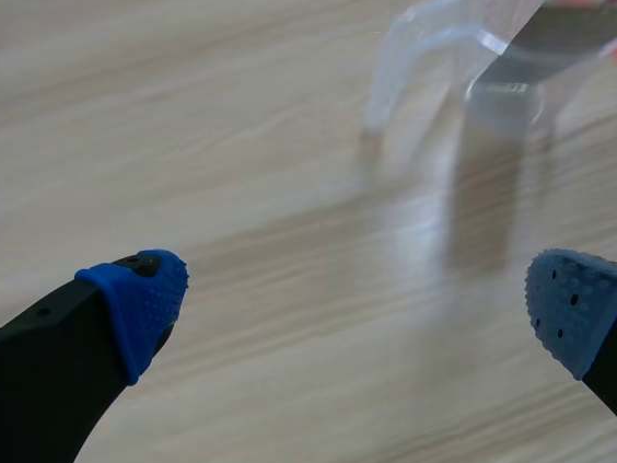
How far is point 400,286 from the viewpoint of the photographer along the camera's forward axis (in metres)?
0.251

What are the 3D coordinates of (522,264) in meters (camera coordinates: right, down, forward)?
(0.126, 0.019, 0.249)

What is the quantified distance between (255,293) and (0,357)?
0.198m

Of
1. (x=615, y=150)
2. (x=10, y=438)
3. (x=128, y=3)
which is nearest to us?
(x=10, y=438)

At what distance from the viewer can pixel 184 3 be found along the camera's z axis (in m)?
0.386

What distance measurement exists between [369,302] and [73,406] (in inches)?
7.46

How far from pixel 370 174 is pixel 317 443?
0.550 feet

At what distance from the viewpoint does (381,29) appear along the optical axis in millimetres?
347

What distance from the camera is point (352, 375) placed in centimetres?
23.2

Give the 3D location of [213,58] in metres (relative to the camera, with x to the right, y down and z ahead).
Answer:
(-0.076, -0.138, 0.352)

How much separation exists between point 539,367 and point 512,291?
4.3 cm

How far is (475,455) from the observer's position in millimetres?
208

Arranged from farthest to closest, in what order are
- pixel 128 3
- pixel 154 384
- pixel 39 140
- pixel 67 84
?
pixel 128 3
pixel 67 84
pixel 39 140
pixel 154 384

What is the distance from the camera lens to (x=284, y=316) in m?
0.251

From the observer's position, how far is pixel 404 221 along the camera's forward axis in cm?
26.9

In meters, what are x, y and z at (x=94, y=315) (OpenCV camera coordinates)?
(-0.040, 0.016, 0.081)

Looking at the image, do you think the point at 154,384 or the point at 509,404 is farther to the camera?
the point at 154,384

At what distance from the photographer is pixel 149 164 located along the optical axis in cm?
31.1

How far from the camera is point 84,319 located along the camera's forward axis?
0.257 ft

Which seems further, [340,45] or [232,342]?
[340,45]

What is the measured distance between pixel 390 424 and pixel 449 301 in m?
0.076

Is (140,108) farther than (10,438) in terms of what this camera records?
Yes
